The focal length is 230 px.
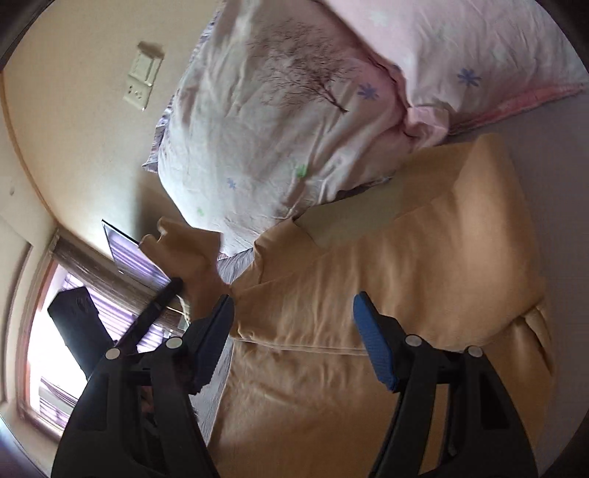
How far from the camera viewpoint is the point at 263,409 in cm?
22.6

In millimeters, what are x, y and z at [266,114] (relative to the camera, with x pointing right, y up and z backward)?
(-32, 153, -247)

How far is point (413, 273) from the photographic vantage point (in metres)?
0.18

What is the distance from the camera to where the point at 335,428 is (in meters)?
0.15

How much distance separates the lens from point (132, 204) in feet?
2.81

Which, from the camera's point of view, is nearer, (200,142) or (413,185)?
(413,185)

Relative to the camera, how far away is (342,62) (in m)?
0.20

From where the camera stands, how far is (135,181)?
0.71 m

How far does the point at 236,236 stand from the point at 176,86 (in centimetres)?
37.1

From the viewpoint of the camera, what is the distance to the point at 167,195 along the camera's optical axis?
2.453ft

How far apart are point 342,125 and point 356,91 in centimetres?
4.8

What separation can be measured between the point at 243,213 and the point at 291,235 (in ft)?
0.29

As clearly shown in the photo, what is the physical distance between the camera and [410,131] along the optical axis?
0.23 m

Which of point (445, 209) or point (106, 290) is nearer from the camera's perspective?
point (445, 209)

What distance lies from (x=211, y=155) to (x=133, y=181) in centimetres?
64.2

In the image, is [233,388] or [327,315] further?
[233,388]

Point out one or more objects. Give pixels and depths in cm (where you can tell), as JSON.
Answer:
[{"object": "tan long-sleeved shirt", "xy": [386, 279], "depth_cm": 20.0}, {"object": "wall socket", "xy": [141, 77], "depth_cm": 34.1}, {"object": "dark screen", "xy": [132, 257]}]

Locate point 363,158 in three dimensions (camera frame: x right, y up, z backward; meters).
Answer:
(0.084, 0.095, -0.248)
